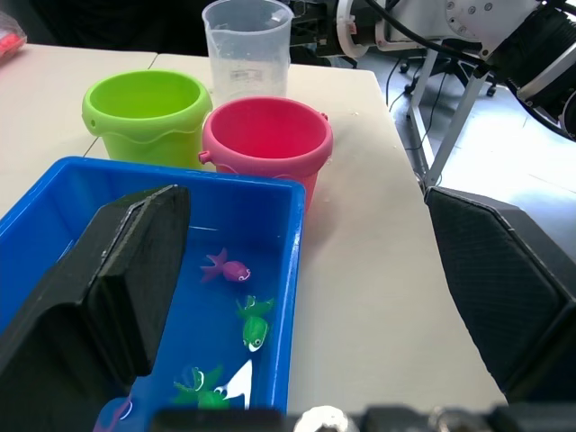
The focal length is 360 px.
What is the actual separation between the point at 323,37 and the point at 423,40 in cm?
10.5

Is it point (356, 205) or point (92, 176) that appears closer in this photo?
point (92, 176)

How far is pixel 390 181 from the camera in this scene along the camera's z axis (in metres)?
0.41

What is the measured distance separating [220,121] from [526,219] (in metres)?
0.28

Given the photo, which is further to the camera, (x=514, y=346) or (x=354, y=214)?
(x=354, y=214)

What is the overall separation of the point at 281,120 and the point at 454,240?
11.15 inches

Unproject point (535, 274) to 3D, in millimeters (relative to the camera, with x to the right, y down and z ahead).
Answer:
(43, 10, 61)

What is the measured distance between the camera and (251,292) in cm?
27.3

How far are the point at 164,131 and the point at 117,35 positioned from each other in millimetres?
732

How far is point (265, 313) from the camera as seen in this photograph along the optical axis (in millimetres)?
258

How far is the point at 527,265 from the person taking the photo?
62 millimetres

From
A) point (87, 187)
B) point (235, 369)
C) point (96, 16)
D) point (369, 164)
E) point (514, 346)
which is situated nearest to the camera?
point (514, 346)

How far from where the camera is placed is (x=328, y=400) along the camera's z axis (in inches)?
8.92

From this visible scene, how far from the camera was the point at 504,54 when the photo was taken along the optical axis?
301 millimetres

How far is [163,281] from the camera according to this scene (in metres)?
0.08

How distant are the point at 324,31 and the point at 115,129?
0.23 m

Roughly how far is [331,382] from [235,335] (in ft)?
0.24

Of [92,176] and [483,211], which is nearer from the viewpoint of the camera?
[483,211]

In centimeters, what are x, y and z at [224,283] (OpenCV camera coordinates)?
(-5.0, 5.4, 27.7)

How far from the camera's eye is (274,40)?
365 millimetres

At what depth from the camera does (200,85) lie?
0.35 metres

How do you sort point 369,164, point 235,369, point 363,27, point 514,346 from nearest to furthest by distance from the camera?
point 514,346 < point 235,369 < point 363,27 < point 369,164

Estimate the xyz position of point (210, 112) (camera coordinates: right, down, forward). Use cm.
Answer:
(-7.4, -9.6, 33.4)
